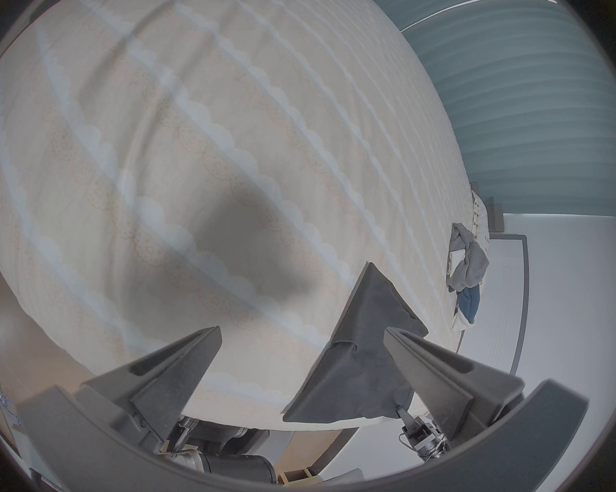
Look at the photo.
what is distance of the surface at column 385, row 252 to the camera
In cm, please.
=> 24.7 centimeters
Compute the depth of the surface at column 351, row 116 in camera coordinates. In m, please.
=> 0.200 meters
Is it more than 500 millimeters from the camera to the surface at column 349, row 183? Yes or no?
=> no
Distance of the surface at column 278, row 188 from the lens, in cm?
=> 14.7 centimeters
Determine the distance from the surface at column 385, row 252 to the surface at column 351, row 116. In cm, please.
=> 19.4 centimeters
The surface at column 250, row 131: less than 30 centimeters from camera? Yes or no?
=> yes
